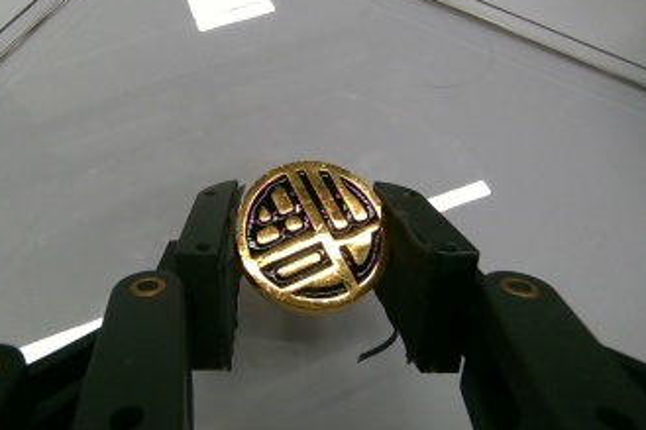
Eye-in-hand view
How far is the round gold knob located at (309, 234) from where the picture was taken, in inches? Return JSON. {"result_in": 3.1}
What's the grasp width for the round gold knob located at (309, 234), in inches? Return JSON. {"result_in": 1.1}
